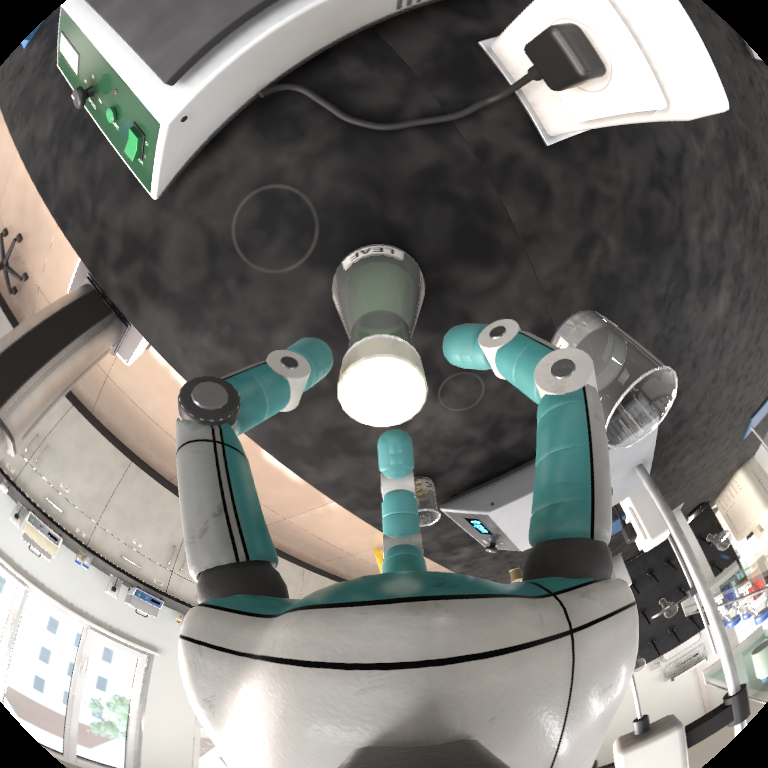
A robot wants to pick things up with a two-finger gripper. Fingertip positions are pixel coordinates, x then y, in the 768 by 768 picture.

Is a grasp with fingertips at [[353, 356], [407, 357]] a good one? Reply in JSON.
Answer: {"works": false, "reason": "too_narrow"}

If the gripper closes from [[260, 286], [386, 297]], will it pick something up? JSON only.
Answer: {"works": false, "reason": "slips"}

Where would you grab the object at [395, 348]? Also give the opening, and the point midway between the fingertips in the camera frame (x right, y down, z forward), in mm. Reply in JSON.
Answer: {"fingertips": [[322, 359], [439, 354]], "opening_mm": 59, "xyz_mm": [-2, -14, 149]}

